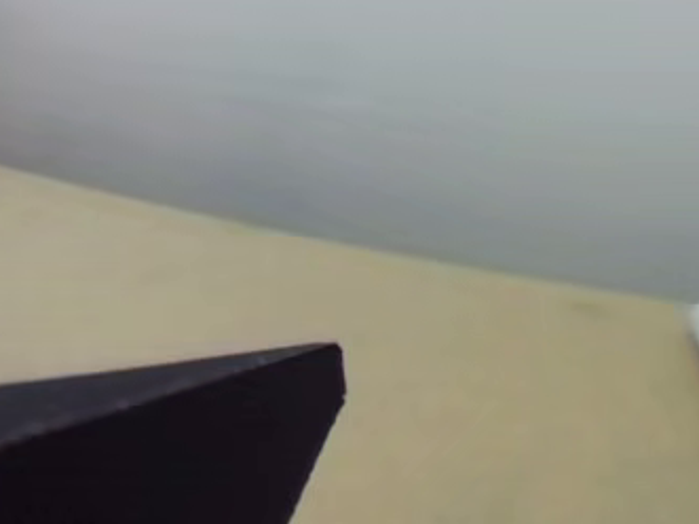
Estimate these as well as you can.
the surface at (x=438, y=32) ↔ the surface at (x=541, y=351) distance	351 mm.
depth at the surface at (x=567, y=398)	390 mm.
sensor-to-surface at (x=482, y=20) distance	638 mm.
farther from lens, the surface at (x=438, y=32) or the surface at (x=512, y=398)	The surface at (x=438, y=32).
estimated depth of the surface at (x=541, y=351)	444 mm.
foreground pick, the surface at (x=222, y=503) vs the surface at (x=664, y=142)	The surface at (x=222, y=503).
